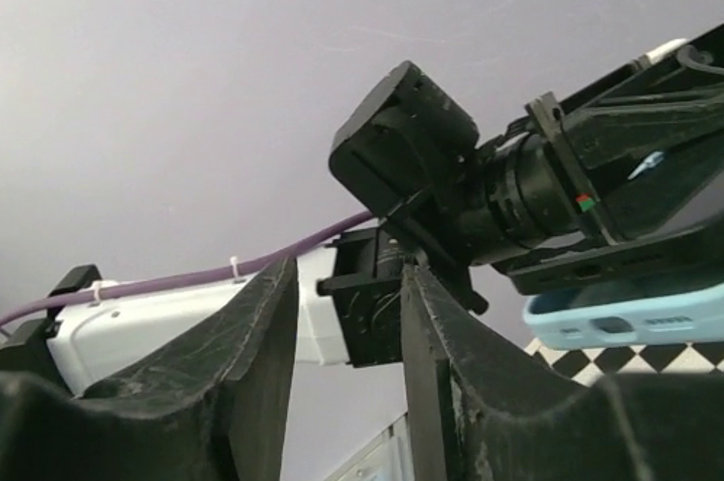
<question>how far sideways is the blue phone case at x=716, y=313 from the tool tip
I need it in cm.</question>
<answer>7.4 centimeters right.</answer>
